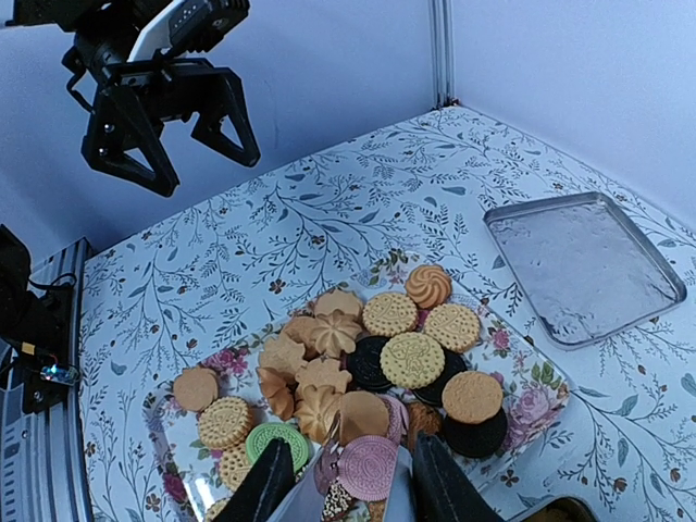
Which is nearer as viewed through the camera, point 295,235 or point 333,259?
point 333,259

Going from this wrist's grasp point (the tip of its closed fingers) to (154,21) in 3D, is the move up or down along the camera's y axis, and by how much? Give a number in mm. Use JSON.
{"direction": "up", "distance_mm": 212}

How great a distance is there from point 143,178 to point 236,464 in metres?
0.207

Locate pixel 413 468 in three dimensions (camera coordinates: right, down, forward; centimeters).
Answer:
(1.7, 5.4, 8.4)

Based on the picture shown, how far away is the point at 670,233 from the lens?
0.339m

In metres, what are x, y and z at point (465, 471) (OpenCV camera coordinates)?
(0.080, 0.145, 0.217)

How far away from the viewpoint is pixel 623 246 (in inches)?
13.18

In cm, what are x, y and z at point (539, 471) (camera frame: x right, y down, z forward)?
(13.3, 14.8, 20.7)

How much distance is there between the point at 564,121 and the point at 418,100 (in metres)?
0.303

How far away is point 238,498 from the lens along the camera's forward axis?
0.203 ft

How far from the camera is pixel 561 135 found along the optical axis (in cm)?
50.3

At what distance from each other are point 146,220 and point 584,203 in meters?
0.656

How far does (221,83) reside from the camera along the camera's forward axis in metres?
0.262

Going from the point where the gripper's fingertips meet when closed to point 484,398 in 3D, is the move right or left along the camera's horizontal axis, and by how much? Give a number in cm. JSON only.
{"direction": "right", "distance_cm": 9.2}

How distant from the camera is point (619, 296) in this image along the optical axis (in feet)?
0.962

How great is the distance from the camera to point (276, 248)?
416 millimetres

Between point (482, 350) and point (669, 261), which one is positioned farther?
point (669, 261)

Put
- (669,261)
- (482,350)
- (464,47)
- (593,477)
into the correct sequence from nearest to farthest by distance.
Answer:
(593,477) < (482,350) < (669,261) < (464,47)

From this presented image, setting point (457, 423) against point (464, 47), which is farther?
point (464, 47)

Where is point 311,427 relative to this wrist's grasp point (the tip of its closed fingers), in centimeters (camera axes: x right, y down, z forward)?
(-2.8, 6.6, 14.8)

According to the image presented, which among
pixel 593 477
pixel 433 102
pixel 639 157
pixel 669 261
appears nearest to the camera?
pixel 593 477

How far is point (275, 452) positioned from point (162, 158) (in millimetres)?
190

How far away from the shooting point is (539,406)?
9.43 inches

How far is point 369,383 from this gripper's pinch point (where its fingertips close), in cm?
17.5

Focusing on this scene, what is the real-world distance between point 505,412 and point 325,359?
0.138 metres

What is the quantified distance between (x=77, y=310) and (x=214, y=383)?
10.37 inches

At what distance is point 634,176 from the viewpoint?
1.359 feet
